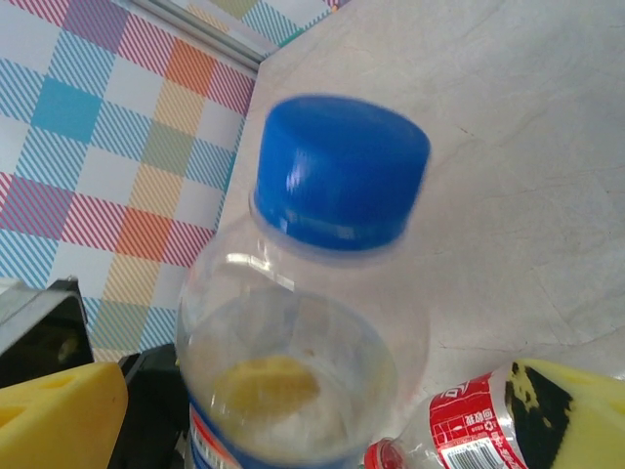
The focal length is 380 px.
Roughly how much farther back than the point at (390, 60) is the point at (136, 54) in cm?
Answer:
25.0
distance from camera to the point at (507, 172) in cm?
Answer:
30.6
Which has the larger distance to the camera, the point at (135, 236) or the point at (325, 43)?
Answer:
point at (135, 236)
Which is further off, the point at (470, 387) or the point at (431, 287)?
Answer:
point at (431, 287)
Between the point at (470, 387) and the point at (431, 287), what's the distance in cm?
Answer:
11.2
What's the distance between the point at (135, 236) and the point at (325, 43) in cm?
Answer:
47.9
